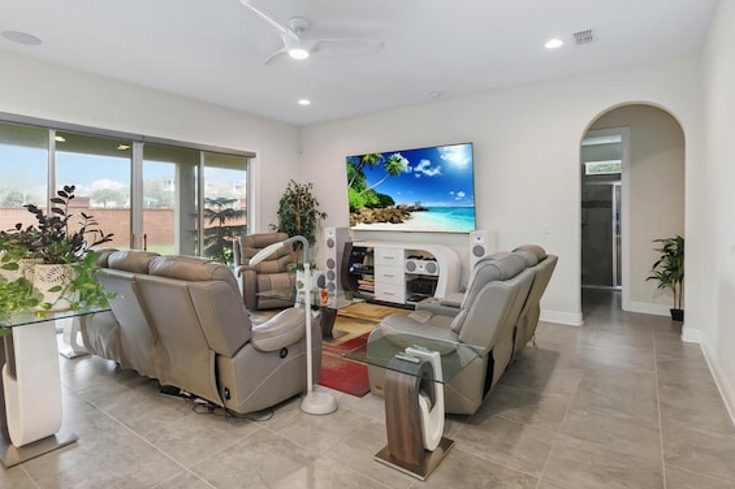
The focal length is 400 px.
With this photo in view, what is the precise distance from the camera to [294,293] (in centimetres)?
379

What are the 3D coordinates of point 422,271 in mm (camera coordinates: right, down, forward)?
(709, 349, 5228)

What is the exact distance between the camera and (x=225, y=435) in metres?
2.26

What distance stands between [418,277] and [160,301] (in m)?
3.67

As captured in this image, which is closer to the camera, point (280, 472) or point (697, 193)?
point (280, 472)

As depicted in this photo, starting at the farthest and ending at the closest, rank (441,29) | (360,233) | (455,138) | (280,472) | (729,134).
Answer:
(360,233) > (455,138) > (441,29) > (729,134) > (280,472)

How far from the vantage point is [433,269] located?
202 inches

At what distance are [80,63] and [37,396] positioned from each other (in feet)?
11.6

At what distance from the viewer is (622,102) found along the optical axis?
169 inches

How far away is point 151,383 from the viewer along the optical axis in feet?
9.65

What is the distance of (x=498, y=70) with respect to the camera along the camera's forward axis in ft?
14.3

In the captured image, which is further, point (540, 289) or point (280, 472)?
point (540, 289)

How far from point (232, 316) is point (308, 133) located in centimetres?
522

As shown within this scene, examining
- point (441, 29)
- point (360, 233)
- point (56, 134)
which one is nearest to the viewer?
point (441, 29)

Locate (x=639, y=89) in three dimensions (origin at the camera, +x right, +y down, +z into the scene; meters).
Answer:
(2.80, -1.60, 4.21)

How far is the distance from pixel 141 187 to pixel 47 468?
360 cm

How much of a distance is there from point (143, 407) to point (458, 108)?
478 cm

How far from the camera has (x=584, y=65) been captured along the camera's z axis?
424cm

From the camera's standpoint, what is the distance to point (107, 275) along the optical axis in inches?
98.3

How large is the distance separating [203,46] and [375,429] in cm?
355

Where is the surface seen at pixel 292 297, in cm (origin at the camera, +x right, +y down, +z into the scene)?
(-69, 48, 363)

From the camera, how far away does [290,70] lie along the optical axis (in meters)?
4.30

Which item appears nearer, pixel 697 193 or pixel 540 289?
pixel 540 289
